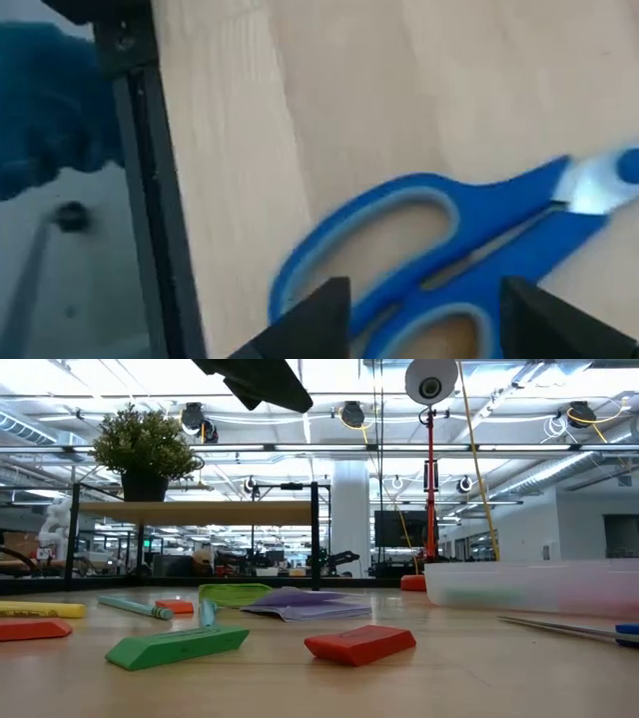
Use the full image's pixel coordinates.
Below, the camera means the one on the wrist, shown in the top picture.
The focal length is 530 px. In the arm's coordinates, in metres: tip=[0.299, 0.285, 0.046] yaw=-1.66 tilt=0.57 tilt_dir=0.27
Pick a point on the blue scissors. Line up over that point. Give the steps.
Blue scissors: pixel (501, 263)
Going straight down, the gripper lands at: (441, 296)
Error right in the picture ≈ 0.017 m
Error up in the picture ≈ 0.010 m
Picture right, in the arm's axes = (cos(yaw), sin(yaw)) = (cos(-1.66), sin(-1.66)) = (-0.089, -0.996)
Picture up, in the arm's axes = (-sin(yaw), cos(yaw)) = (0.996, -0.089)
Move = error right × picture right + error up × picture up = 0.017 × (-0.089, -0.996) + 0.010 × (0.996, -0.089) = (0.008, -0.018) m
Target = tip + move = (0.299, 0.285) + (0.008, -0.018) = (0.307, 0.267) m
Distance to move = √(0.008² + (-0.018)²) = 0.01970 m
Already lined up (within 0.02 m)? 0.01970 < 0.02, so yes
